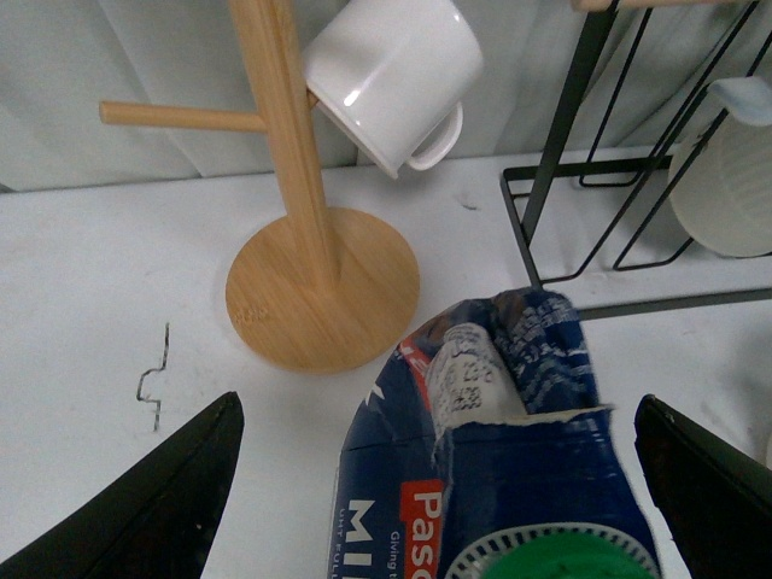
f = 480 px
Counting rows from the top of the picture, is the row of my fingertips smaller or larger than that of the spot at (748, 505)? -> The row number is smaller for the fingertips.
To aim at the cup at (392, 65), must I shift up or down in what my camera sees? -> That's a move up.
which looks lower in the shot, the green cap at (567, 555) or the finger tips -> The green cap at (567, 555) is lower in the shot.
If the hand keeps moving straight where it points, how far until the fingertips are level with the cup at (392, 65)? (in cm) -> Estimated 14.1 centimeters.
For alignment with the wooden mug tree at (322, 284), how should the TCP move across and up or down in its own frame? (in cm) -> It's 4.8 centimeters to the left and 7.3 centimeters down in the gripper's frame.
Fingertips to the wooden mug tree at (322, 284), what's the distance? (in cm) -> It's 20.5 centimeters.
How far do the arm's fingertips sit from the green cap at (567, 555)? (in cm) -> 5.0 centimeters, roughly.
